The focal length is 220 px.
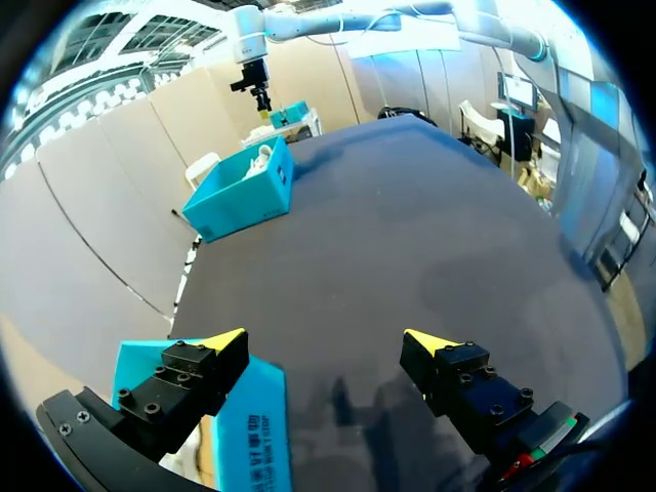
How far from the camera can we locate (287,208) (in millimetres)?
579

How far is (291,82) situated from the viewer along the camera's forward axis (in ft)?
5.97

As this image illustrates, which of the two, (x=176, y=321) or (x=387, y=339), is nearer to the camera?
(x=387, y=339)

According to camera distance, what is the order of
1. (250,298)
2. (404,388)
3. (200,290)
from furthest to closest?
(200,290), (250,298), (404,388)

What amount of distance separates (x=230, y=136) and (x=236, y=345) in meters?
2.88

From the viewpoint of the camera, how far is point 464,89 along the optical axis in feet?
4.88

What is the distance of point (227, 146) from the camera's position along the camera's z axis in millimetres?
2294

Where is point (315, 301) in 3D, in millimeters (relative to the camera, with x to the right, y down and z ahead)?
(-19, 88, 368)

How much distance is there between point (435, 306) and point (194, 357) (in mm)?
318

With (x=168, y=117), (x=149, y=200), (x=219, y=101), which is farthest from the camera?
(x=219, y=101)

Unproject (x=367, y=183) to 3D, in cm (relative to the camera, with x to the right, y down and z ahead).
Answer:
(11.2, -18.3, 56.6)

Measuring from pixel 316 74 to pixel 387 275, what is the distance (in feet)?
7.79

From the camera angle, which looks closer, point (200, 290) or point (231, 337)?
point (231, 337)

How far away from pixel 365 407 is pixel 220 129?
2887mm

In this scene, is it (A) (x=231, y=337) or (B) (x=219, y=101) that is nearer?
(A) (x=231, y=337)

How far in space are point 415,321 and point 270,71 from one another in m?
2.63

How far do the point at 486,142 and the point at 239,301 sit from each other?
88.04 inches

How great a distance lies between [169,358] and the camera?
0.06 meters

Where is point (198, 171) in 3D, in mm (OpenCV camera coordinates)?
(-1467, -909, 2054)

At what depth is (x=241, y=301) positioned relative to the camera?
41.8 cm

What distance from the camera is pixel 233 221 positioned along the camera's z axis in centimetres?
58.2

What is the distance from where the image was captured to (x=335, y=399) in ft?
0.81

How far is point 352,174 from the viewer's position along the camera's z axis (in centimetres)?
62.5
